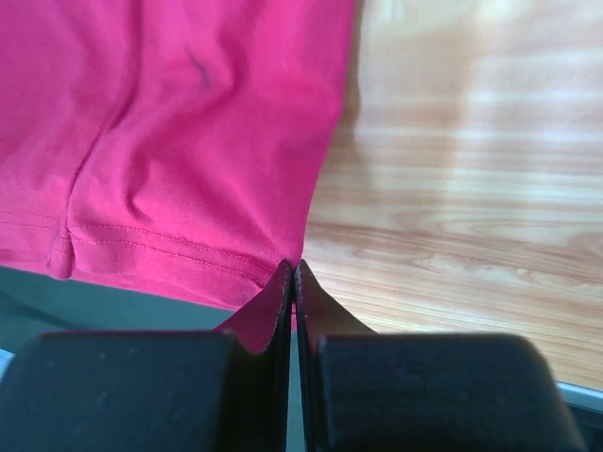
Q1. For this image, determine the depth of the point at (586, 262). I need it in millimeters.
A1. About 157 millimeters

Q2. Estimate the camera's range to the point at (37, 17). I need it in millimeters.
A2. About 200 millimeters

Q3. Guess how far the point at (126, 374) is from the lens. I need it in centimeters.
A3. About 3.2 centimeters

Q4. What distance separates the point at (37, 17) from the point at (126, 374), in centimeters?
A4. About 24.7 centimeters

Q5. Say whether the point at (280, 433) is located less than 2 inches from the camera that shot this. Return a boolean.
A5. False

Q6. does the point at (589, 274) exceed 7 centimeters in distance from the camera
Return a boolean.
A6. True

